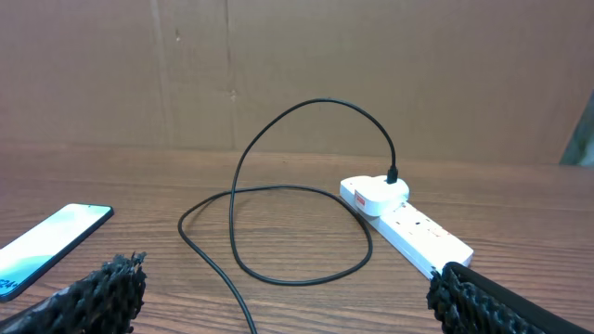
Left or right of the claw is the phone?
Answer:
Left
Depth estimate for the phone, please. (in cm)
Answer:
34.5 centimeters
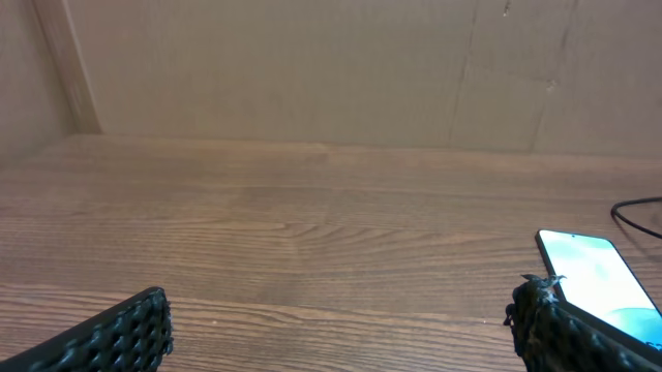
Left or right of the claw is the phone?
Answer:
Right
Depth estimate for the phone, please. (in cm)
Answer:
31.2 centimeters
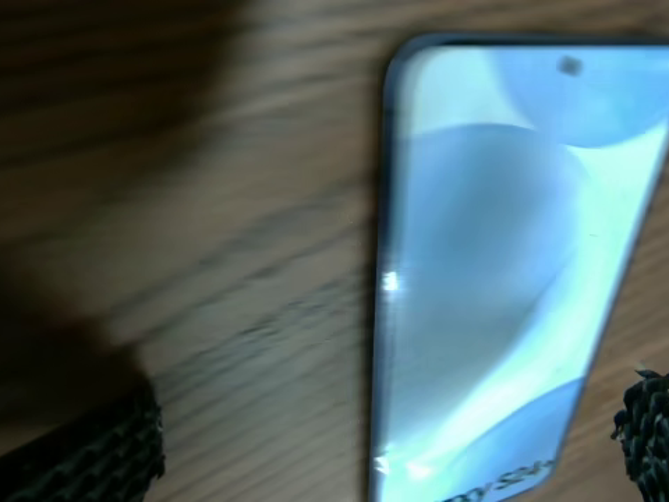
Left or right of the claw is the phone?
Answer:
Right
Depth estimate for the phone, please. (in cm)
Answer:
9.0 centimeters
